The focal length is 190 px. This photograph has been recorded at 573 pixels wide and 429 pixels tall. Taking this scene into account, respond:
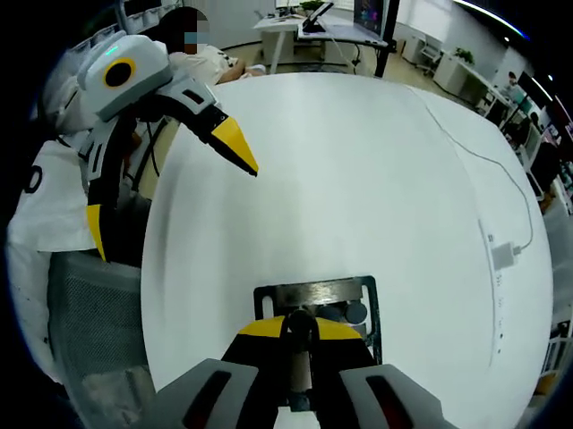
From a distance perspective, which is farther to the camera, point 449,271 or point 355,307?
point 449,271

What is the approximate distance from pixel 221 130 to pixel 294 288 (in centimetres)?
14.2

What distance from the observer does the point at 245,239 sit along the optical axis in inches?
8.79

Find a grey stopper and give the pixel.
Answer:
(355,314)

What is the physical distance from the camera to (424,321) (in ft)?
0.593

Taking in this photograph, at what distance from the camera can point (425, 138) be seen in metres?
0.291

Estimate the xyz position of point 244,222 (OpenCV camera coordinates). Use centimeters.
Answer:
(-6.3, -0.7, 23.2)

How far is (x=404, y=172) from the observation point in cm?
25.8

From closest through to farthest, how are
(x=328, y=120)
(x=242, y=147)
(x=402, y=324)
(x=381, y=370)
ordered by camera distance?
(x=381, y=370)
(x=242, y=147)
(x=402, y=324)
(x=328, y=120)

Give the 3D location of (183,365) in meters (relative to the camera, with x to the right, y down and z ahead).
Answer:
(-0.145, 0.179, 0.165)

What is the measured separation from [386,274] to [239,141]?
0.208 metres

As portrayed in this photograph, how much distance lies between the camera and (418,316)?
184 mm

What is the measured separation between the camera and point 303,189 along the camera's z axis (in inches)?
9.71

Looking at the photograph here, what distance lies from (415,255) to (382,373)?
0.685ft

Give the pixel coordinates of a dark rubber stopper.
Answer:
(303,324)

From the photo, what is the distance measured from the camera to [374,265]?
21.0 cm

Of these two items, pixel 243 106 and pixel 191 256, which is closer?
pixel 191 256

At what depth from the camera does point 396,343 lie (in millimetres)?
174

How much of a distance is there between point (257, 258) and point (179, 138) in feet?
0.967
